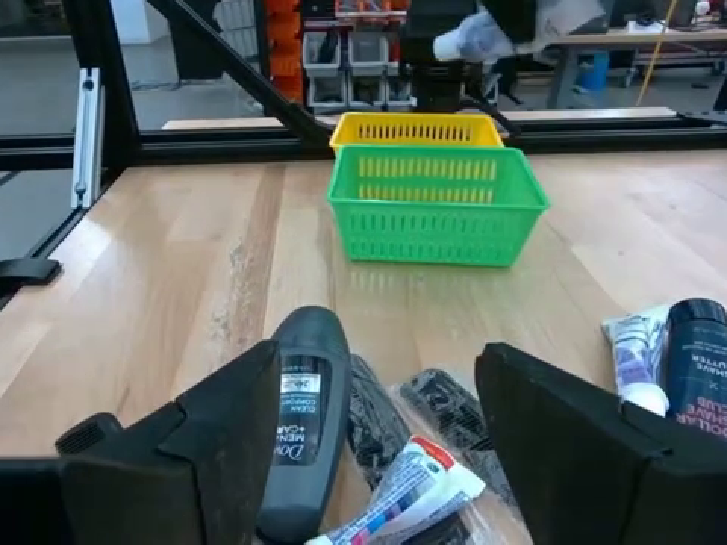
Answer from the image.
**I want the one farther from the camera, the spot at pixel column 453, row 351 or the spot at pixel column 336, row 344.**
the spot at pixel column 453, row 351

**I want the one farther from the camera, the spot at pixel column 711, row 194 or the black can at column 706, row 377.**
the spot at pixel column 711, row 194

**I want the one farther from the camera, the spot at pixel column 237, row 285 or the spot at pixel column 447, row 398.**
the spot at pixel column 237, row 285

